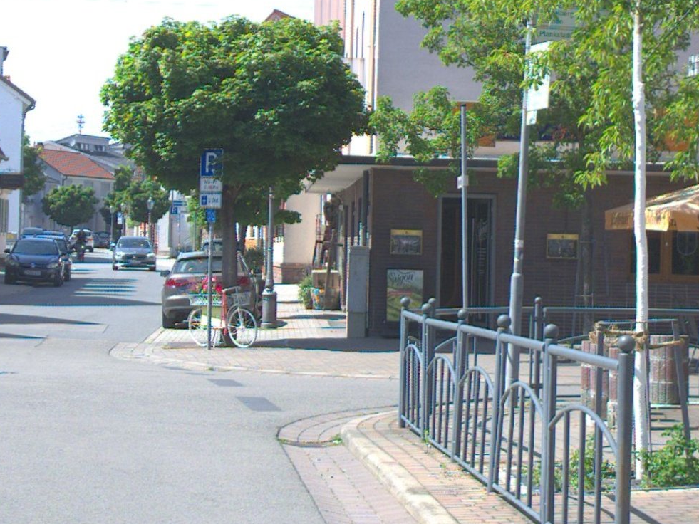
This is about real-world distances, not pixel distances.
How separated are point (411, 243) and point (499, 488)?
82.7ft

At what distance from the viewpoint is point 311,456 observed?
17876mm

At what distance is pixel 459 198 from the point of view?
1556 inches

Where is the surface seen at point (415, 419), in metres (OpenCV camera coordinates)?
(0.57, 1.35, 21.19)

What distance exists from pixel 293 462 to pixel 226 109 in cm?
1915

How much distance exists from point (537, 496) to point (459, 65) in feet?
86.4

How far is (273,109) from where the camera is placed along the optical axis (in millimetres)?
36418

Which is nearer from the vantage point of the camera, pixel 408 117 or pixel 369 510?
pixel 369 510

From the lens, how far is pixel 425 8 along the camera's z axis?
1312 inches

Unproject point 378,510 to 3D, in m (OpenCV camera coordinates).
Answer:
(0.17, 1.42, 14.12)

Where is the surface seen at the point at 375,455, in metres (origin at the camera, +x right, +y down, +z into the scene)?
(0.19, 1.41, 17.94)

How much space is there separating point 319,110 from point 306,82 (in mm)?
473

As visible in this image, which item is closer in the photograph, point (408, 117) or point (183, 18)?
point (408, 117)

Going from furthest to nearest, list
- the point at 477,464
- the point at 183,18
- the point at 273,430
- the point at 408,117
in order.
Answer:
1. the point at 183,18
2. the point at 408,117
3. the point at 273,430
4. the point at 477,464

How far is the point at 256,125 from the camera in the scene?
36.3 meters

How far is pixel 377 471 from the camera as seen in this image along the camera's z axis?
54.9ft

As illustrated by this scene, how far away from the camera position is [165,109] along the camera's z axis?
37.1 metres

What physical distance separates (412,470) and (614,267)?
19352mm

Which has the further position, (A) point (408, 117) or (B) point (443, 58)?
(B) point (443, 58)

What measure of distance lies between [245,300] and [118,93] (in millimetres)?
3730

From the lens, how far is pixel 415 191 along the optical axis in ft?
130

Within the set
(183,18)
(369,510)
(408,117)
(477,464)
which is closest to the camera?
(369,510)

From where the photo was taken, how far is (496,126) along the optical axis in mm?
33004
